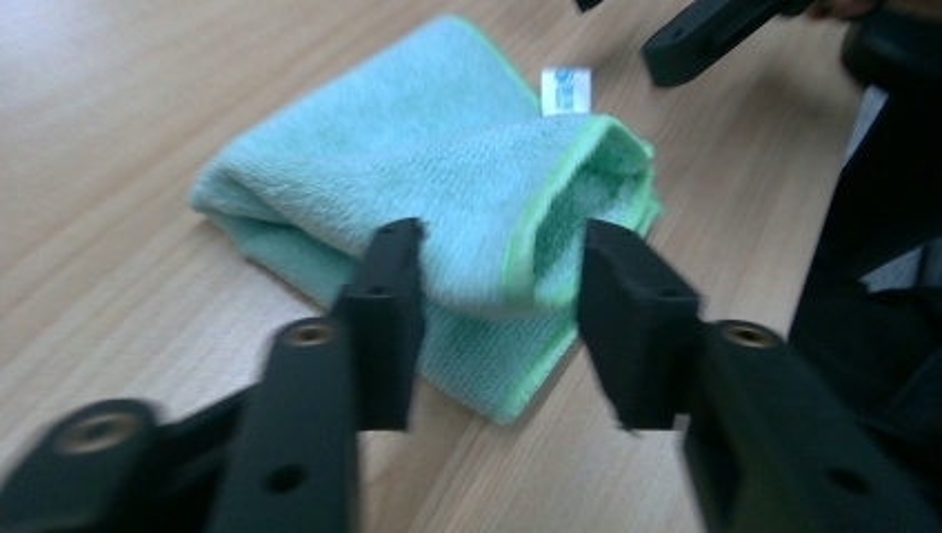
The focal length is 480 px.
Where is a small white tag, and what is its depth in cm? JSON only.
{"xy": [567, 83], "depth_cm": 19.8}
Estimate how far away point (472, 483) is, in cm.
14.7
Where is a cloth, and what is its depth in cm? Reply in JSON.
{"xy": [507, 161], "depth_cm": 15.3}
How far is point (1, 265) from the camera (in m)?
0.145
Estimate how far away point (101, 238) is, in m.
0.155
